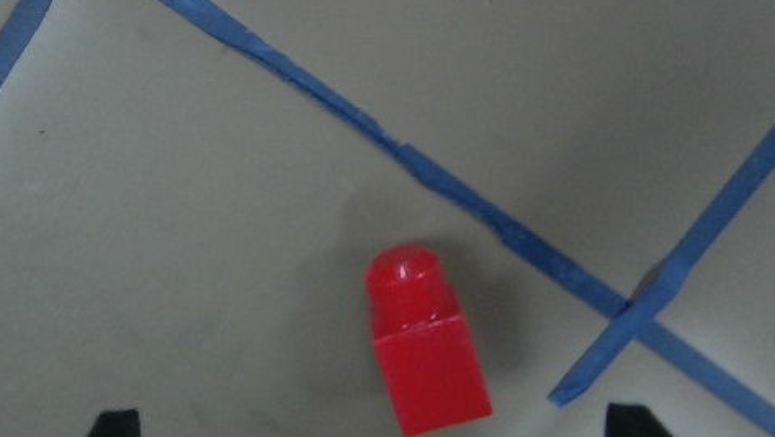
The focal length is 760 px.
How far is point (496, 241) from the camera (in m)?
0.270
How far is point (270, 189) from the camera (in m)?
0.268
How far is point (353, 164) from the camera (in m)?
0.265
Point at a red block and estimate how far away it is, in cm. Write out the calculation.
Location: (424, 342)
Edges: (393, 250), (448, 425)
Span in the image = sqrt((448 - 393)**2 + (425 - 250)**2) = 183 px
Physical span ~ 6.0 cm
Depth = focal length * physical span / span in the image = 760 * 6.0 / 183 = 24.9 cm
